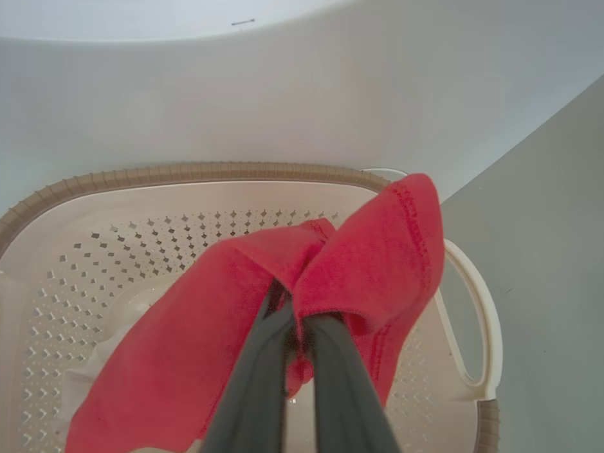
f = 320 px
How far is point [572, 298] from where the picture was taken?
42 cm

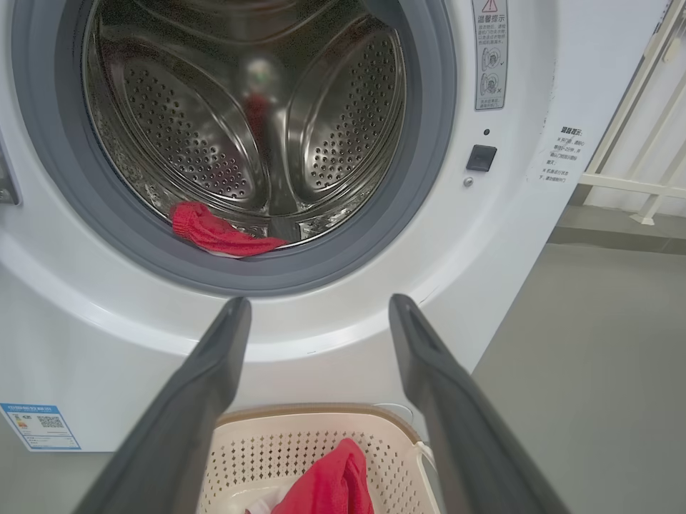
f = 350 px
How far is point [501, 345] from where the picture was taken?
77 cm

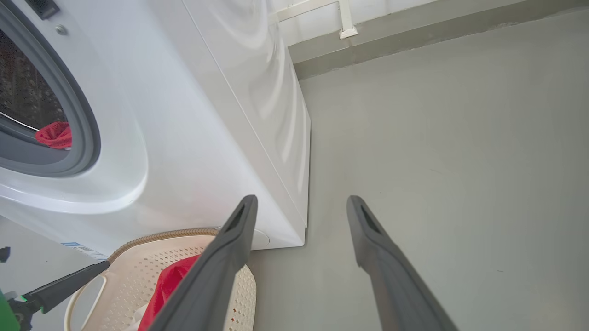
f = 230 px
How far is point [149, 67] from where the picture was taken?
18 cm

